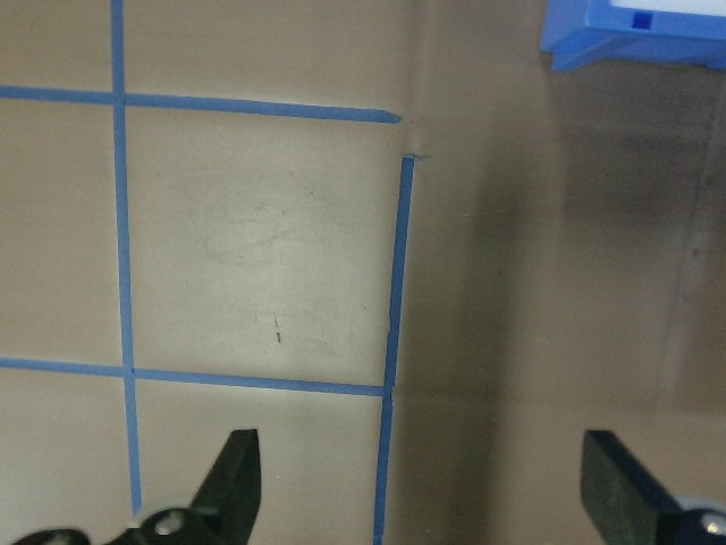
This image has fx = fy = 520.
For point (633,466) and point (529,241), which is farther from the camera?
A) point (633,466)
B) point (529,241)
Answer:
B
Is point (374,89) set back farther from the camera than point (276,392)?
A) No
B) Yes
Answer:
A
Measure how far point (529,241) and point (374,89) are from each other.
A) 17.9 centimetres
B) 25.8 centimetres
C) 37.3 centimetres
D) 53.8 centimetres
Answer:
A
What's the straight distance from point (633,466) over to point (234,160)?
A) 61.1 centimetres
B) 96.0 centimetres
C) 38.9 centimetres
Answer:
C
What distance separates point (643,284) from the camera?
A) 44.7 centimetres
B) 10.4 centimetres
C) 92.5 centimetres
D) 21.6 centimetres
Answer:
A
Point (643,284) from point (276,392), distance?
A) 18.7 centimetres
B) 33.7 centimetres
C) 60.7 centimetres
D) 10.4 centimetres
Answer:
B
What is the distance between the camera and point (234,160)?
A) 95.8 centimetres
B) 43.9 centimetres
C) 208.9 centimetres
D) 20.1 centimetres
Answer:
B
What depth would a depth sensor at the camera report for point (387,251)?
A) 135.9 centimetres
B) 78.2 centimetres
C) 25.9 centimetres
D) 45.0 centimetres
Answer:
D
